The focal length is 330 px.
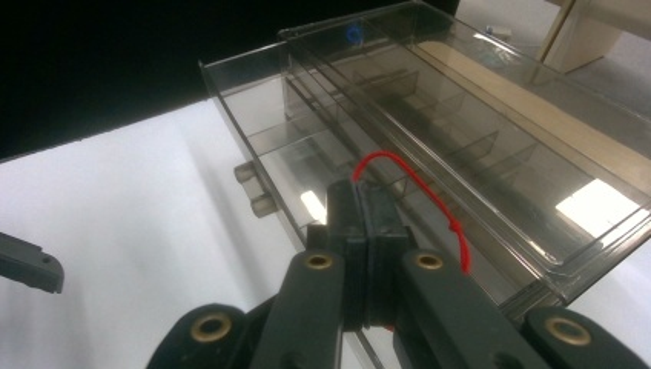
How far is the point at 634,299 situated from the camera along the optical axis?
22.2 cm

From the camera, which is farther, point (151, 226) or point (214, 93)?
point (151, 226)

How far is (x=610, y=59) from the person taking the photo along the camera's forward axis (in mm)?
1604

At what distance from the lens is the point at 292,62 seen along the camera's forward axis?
0.821 feet

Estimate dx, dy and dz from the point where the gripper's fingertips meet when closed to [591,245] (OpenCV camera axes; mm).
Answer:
(94, 17, 15)

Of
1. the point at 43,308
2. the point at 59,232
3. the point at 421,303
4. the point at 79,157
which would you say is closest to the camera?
the point at 421,303

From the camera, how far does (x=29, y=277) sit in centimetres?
16.0

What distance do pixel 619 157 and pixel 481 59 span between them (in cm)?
10.8

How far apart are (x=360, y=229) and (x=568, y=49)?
174.6 centimetres

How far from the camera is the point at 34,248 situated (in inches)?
6.36

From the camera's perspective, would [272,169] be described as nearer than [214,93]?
No

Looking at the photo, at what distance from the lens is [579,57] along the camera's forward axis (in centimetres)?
147.5

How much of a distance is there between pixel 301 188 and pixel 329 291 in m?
0.222

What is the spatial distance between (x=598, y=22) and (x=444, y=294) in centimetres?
185.3

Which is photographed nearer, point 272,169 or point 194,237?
point 194,237

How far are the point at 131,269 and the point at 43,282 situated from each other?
0.073 meters

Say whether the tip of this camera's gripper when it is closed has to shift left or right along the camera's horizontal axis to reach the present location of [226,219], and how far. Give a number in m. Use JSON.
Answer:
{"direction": "left", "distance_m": 0.086}

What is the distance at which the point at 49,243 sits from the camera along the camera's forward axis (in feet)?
0.815

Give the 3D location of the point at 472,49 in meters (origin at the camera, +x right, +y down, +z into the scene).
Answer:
(0.109, -0.099, 0.246)

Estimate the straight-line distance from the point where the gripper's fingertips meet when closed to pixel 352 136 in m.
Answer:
0.104

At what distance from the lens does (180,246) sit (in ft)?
0.811

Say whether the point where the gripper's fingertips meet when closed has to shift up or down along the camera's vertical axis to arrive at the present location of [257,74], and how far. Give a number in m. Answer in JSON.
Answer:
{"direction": "up", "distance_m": 0.090}

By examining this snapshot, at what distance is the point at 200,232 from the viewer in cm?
25.5

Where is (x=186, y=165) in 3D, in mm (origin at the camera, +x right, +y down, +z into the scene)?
(-124, -17, 299)

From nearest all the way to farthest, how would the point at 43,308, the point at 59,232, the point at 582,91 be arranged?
1. the point at 582,91
2. the point at 43,308
3. the point at 59,232

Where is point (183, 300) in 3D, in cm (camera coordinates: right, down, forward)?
(-9.4, 7.7, 22.1)

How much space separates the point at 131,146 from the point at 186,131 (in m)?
0.052
